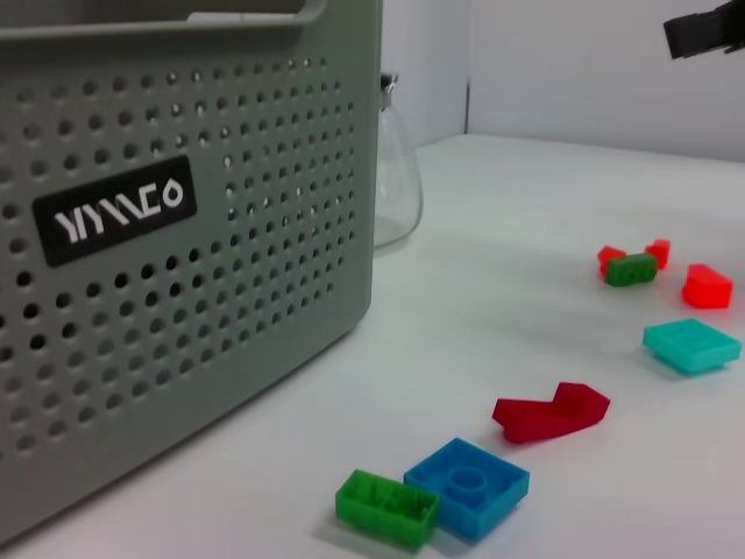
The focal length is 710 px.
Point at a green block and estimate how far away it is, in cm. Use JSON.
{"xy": [387, 507], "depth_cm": 23.8}
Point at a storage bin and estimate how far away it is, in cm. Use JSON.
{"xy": [176, 292], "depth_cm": 25.4}
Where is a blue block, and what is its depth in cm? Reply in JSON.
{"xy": [468, 485], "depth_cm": 24.8}
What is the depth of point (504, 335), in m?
0.379
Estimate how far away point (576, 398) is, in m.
0.299
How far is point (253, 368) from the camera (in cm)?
30.0
